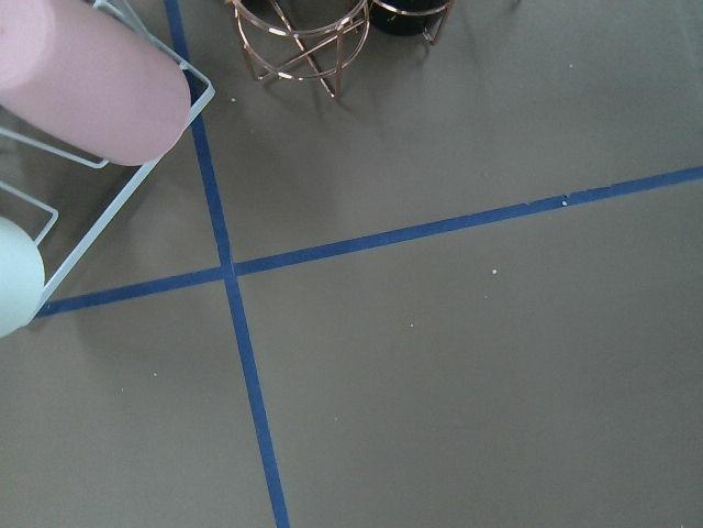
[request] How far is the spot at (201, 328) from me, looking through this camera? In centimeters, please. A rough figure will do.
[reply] 37 cm
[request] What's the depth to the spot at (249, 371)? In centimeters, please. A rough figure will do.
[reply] 37 cm
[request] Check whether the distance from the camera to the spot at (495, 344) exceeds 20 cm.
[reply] Yes
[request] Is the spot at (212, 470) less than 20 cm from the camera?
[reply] No
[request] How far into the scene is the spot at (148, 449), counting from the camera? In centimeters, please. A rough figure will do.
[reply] 37 cm
